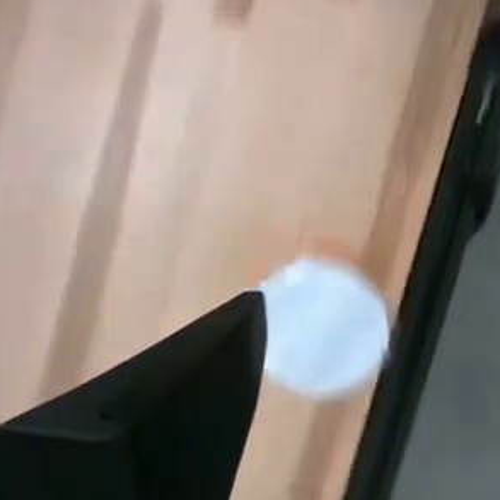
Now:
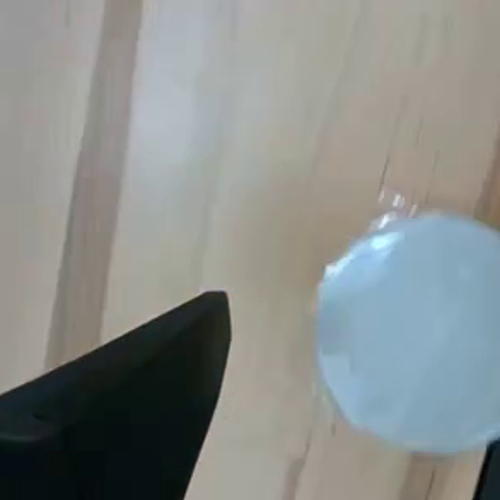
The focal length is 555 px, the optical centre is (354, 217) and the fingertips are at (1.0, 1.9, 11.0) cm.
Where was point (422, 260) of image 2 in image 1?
[314, 288]
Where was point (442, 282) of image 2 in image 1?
[326, 302]
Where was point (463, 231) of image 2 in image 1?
[344, 274]
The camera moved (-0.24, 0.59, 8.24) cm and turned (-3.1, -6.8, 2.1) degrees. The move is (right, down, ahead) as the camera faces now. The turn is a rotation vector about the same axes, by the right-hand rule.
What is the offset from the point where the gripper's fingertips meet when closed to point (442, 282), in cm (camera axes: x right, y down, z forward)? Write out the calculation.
Match in image 1: (326, 302)
Lens distortion: small
Corrected for the turn = (326, 302) rotated by (3.1, 6.8, -2.1) degrees = (394, 271)
Shift in x = 394 - 442 = -48 px
Pixels from centre = 394 - 354 = 40 px
Depth = (focal length * move right - pixels from centre * move ahead) / shift = (555 * (-0.24) - 40 * 8.24) / (-48) = (-133.2 - 329.6) / (-48) = -462.8 / (-48) = 9.6 cm
Right of the camera = (x - centre x) * depth / focal length = (442 - 354) * 9.6 / 555 = 1.5 cm
Down from the camera = (y - centre y) * depth / focal length = (282 - 217) * 9.6 / 555 = 1.1 cm
From the fingertips = (right, down, depth) - fingertips = (1.5, 1.1, 9.6) - (1.0, 1.9, 11.0) = (0.5, -0.8, -1.4) cm
Between the fingers? maybe
